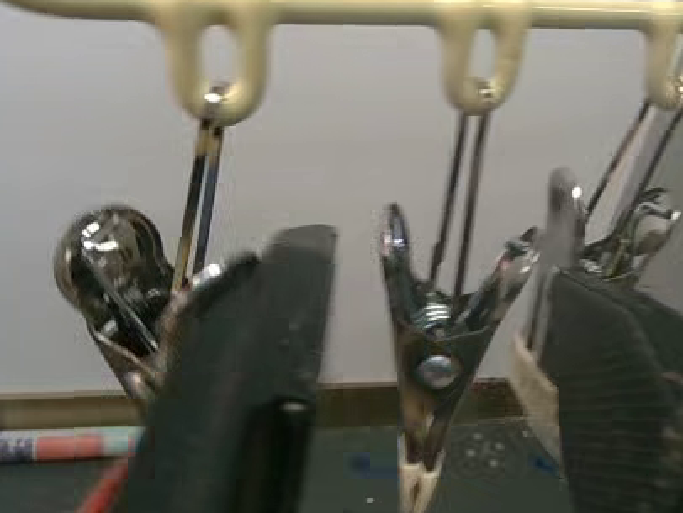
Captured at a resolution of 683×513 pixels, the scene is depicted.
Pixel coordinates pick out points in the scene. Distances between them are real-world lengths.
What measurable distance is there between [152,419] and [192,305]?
15mm

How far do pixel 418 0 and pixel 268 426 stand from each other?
0.09m

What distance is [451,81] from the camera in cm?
14.4

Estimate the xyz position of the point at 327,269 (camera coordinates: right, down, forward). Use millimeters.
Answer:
(-2, 2, 87)

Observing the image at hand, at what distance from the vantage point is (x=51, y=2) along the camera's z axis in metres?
0.11

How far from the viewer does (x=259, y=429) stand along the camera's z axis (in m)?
0.07

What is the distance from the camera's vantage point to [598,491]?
0.259 feet

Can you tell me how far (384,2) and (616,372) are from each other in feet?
0.27

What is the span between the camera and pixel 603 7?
5.47 inches

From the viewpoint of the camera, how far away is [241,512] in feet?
0.21

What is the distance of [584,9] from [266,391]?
0.373ft

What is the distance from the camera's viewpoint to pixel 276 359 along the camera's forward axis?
71 mm

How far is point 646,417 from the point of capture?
7.2cm

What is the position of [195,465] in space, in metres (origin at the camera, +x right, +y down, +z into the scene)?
(-0.014, 0.019, 0.064)

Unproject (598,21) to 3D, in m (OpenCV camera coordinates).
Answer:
(0.057, -0.052, 0.140)

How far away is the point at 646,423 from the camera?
0.235 ft
